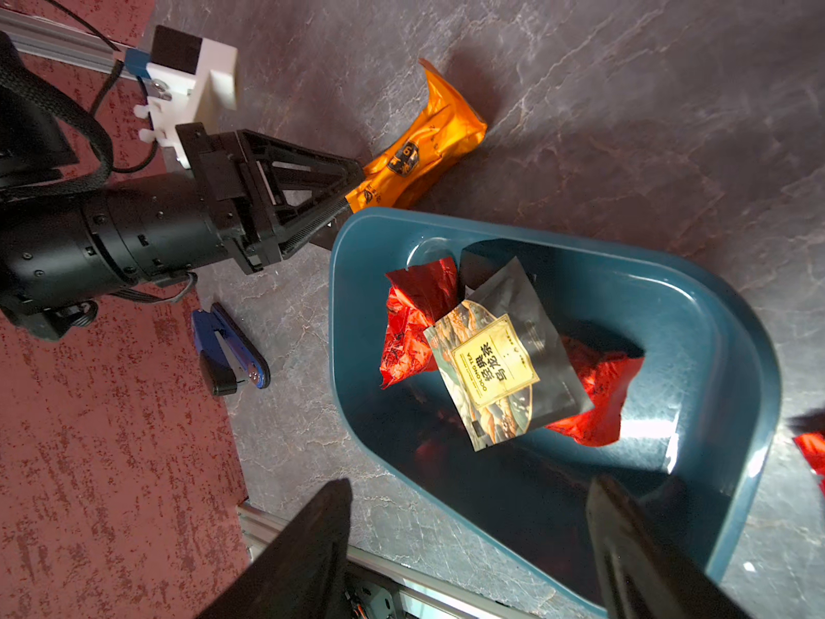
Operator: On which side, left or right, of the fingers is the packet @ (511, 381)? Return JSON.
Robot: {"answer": "right"}
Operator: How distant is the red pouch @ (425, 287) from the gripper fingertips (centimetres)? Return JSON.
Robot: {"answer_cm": 15.3}
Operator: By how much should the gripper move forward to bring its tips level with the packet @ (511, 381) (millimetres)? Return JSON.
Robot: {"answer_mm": 91}
